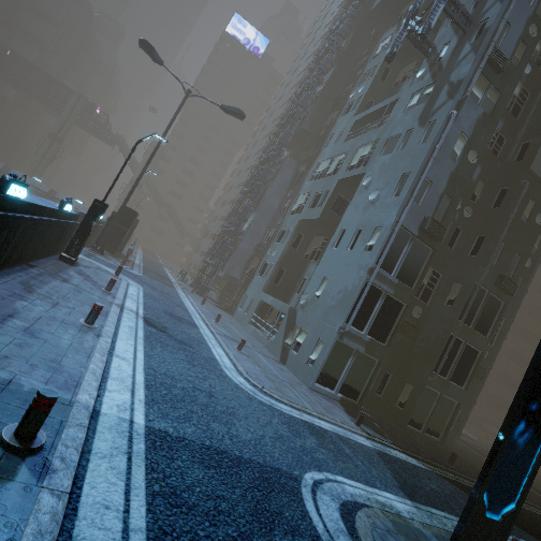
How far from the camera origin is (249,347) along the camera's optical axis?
17.7 metres

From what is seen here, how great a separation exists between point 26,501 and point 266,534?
9.52 feet

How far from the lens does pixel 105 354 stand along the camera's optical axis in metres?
7.33

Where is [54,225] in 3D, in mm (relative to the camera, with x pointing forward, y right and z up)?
(12085, -7715, 1601)

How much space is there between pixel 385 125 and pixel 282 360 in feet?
50.3

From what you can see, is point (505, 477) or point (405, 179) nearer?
point (505, 477)

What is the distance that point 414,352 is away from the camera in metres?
18.9

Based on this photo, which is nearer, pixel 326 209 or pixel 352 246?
pixel 352 246

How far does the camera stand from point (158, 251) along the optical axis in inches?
2989

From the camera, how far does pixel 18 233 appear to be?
8.97 metres

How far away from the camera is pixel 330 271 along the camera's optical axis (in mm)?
18394

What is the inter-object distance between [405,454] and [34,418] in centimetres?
1306

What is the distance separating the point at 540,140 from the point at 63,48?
269ft

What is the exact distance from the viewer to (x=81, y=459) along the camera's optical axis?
4090 mm

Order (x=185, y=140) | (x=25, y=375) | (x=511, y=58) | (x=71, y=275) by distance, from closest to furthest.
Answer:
(x=25, y=375) → (x=71, y=275) → (x=511, y=58) → (x=185, y=140)

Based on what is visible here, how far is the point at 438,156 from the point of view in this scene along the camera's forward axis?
16363 millimetres

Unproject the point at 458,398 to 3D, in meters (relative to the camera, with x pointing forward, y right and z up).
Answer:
(18.44, 9.95, -6.76)

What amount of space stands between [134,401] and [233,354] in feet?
26.3

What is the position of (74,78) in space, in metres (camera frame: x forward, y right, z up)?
(70.02, -40.68, 39.85)

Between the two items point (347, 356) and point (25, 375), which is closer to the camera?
point (25, 375)

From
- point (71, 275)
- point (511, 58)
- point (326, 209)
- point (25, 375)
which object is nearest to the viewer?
point (25, 375)

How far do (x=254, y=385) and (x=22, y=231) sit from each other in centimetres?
816

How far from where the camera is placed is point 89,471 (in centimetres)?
399
